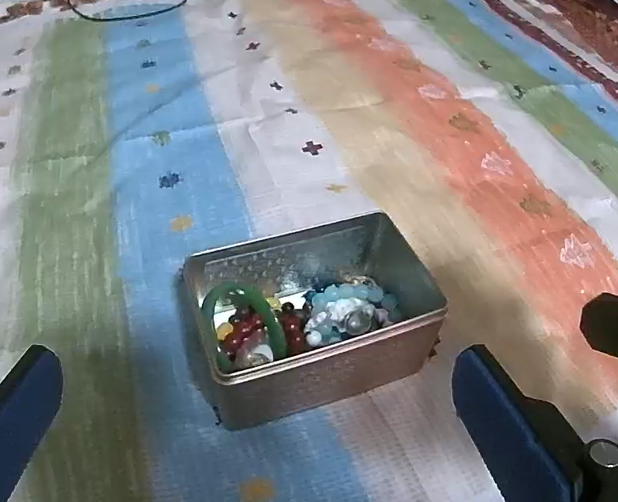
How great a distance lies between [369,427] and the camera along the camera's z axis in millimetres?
291

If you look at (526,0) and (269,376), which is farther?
(526,0)

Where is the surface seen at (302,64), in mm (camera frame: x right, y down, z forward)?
(-5, -237, 587)

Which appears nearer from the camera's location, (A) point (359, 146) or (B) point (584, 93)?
(A) point (359, 146)

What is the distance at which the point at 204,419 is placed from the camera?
0.950 feet

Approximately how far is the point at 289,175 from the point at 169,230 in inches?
4.90

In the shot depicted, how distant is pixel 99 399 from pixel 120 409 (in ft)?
0.053

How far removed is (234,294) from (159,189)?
0.495 ft

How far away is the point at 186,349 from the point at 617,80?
2.668 feet

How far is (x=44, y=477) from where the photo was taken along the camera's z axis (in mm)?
241

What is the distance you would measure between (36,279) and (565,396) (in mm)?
410

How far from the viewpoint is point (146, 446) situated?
0.884ft

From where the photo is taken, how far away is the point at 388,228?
33.2 cm

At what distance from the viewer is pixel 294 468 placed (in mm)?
269

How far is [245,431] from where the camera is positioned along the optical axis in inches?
11.24

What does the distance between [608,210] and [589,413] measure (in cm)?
25.6

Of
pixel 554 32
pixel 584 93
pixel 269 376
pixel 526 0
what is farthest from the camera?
pixel 526 0

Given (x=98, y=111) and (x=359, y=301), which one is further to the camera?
(x=98, y=111)

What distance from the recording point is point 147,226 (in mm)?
396

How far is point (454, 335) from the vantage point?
0.343m

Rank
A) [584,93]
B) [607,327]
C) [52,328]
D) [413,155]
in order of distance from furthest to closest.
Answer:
[584,93]
[413,155]
[52,328]
[607,327]

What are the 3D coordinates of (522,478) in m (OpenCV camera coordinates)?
(0.042, 0.044, 0.080)

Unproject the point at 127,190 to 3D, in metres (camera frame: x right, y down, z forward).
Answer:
(-0.167, -0.055, 0.423)
